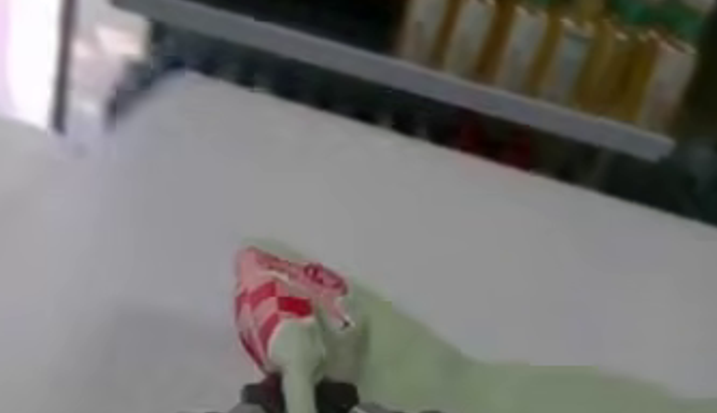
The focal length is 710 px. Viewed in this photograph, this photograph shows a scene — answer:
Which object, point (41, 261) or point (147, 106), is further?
point (147, 106)

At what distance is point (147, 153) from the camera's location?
1.440ft

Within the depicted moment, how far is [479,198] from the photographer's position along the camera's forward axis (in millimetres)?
524

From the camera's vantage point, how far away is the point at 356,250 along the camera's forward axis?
409mm

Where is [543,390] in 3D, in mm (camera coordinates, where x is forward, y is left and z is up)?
(332, -82, -83)

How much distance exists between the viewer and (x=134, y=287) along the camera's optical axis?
0.320m

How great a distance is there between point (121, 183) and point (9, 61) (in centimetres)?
164.0

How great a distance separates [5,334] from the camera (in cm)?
26.9

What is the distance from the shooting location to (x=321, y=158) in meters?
0.508

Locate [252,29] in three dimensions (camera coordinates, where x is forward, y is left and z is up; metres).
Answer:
(1.094, 0.165, 0.274)

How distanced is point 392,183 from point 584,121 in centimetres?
69.2

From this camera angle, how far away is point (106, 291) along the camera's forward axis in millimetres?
312

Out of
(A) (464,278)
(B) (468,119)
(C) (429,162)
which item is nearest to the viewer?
(A) (464,278)

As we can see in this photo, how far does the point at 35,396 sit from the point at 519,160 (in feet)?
3.565

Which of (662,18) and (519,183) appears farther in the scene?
(662,18)

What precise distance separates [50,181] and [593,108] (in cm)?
93.0

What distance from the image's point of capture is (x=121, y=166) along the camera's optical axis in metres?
0.416

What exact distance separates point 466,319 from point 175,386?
6.54 inches

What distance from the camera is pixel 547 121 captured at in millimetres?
1123

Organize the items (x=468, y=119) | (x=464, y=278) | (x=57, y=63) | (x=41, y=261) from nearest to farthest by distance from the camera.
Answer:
(x=41, y=261)
(x=464, y=278)
(x=57, y=63)
(x=468, y=119)

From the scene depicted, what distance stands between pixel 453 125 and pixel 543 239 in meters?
0.814

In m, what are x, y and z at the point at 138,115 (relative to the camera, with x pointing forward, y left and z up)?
(0.487, 0.155, 0.065)

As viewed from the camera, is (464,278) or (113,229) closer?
(113,229)
